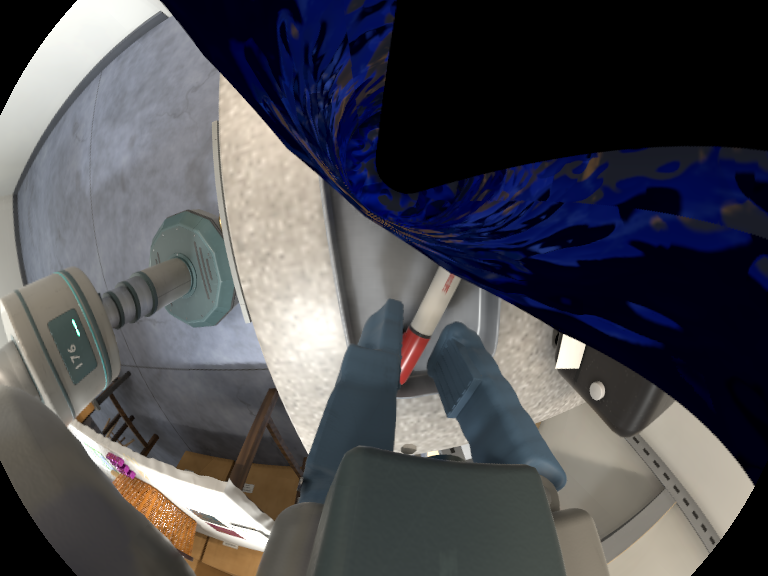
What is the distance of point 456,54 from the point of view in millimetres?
17

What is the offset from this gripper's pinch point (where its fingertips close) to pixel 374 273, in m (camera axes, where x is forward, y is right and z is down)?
(0.026, -0.014, -0.032)

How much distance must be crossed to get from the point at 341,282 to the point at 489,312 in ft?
0.364

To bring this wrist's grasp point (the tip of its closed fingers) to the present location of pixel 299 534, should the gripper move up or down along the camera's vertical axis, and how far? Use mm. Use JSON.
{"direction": "down", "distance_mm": 18}

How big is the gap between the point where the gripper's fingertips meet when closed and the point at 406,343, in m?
0.033

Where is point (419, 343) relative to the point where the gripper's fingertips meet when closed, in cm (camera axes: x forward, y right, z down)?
(2.4, 1.7, 1.6)

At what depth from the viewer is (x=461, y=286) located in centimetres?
18.1

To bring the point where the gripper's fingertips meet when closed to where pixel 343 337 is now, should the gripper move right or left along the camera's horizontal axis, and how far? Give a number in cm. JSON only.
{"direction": "left", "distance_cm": 3.9}

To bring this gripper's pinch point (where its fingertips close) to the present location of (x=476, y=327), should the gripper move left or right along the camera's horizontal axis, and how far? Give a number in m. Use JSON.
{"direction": "right", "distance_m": 0.067}

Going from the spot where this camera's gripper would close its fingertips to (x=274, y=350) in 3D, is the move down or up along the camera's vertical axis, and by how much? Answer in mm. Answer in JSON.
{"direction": "down", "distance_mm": 30}

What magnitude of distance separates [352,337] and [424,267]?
2.83 inches

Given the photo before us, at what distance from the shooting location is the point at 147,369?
1.191 meters

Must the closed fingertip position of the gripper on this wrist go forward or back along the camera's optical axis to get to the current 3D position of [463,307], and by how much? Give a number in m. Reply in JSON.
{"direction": "forward", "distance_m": 0.038}

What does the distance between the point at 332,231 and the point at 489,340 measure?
14.0cm

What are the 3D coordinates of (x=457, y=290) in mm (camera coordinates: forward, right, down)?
(182, 54, 2)

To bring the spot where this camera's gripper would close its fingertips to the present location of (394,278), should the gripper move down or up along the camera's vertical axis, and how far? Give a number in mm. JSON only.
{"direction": "up", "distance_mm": 29}

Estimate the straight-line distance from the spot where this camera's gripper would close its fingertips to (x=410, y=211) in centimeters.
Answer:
7.3

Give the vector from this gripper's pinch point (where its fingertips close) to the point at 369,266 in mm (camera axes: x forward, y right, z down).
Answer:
(24, -18, -37)

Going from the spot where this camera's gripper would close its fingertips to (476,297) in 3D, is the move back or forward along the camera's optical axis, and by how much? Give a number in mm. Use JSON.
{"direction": "forward", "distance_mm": 36}

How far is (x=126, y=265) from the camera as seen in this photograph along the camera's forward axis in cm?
96.4
